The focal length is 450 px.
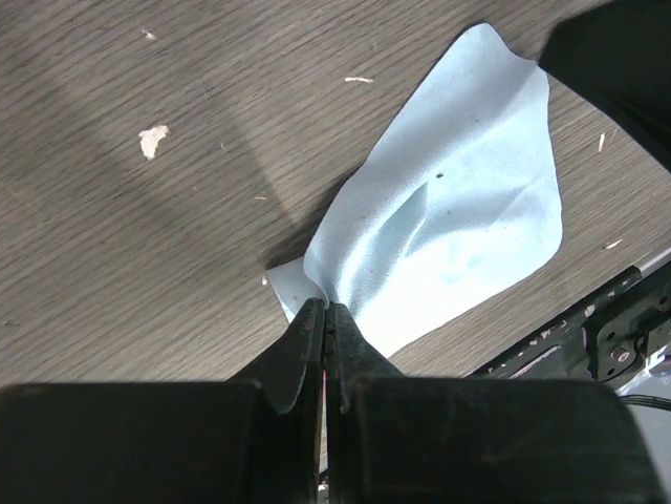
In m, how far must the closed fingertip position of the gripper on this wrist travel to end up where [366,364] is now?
0.060

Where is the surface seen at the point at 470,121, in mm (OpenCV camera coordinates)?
(48, -47, 163)

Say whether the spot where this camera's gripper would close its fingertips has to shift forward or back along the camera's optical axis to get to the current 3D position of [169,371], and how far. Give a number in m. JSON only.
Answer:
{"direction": "forward", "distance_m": 0.020}

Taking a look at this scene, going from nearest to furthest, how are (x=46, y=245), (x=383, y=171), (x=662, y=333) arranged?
1. (x=46, y=245)
2. (x=383, y=171)
3. (x=662, y=333)

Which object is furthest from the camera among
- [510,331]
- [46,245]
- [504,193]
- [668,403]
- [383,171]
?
[668,403]

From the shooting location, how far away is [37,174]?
0.120m

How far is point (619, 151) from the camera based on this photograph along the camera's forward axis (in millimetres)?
208

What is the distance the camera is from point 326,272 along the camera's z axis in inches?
6.62

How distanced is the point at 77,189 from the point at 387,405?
4.85 inches

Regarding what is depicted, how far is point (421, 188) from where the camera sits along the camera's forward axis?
0.553 ft

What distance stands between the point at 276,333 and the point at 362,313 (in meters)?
0.035

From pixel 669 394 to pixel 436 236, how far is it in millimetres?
334

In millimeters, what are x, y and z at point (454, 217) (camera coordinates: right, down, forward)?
(47, -14, 182)

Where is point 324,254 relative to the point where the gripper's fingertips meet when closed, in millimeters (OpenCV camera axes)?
(0, -18, 16)

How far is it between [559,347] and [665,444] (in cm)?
28.5

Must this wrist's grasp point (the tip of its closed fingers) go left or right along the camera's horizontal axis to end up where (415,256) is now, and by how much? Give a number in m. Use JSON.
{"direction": "right", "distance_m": 0.036}

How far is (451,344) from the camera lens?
0.755 ft

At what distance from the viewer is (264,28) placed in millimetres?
125

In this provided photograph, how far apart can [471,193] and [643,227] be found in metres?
0.131

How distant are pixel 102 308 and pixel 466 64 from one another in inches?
5.75

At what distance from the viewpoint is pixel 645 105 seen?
11.0 centimetres

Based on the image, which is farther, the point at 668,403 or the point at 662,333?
the point at 668,403

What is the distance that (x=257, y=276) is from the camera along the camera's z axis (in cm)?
16.4

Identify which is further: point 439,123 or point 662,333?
point 662,333

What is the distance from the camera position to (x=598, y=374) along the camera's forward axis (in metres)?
0.291

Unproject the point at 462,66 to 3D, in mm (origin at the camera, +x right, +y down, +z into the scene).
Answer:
(43, -63, 155)

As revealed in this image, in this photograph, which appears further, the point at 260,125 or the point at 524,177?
the point at 524,177
